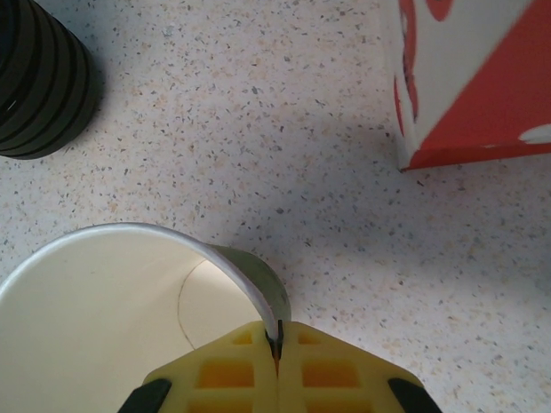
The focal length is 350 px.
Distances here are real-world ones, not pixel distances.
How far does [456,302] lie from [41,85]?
24.3cm

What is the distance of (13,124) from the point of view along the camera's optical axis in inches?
6.99

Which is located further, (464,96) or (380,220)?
(380,220)

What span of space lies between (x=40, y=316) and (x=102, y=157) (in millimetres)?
145

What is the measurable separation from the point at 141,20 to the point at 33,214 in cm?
15.0

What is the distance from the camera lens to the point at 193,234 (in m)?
0.211

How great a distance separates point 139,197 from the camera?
0.220m

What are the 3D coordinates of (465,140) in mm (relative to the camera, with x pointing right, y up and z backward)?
(73, 25, -133)

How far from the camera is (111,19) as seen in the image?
0.767 feet

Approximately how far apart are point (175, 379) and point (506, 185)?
0.186 m

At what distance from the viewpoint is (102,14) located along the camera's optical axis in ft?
0.773

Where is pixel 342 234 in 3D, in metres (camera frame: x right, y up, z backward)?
(0.037, -0.016, -0.194)

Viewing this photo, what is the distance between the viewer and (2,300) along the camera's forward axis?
0.310ft

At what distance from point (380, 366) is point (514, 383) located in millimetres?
157

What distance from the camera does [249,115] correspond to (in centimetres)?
21.0

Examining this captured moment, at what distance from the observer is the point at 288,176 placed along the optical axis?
0.665 ft

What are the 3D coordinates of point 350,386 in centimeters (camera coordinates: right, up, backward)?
(1.5, -3.6, -6.9)

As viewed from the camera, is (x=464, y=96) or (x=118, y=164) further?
(x=118, y=164)

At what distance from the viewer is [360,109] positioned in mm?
197

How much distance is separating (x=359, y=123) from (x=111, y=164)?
0.158 meters

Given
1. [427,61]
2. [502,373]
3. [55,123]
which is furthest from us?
[55,123]

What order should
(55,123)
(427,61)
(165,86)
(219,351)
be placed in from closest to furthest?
(219,351)
(427,61)
(55,123)
(165,86)

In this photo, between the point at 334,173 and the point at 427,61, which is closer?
the point at 427,61
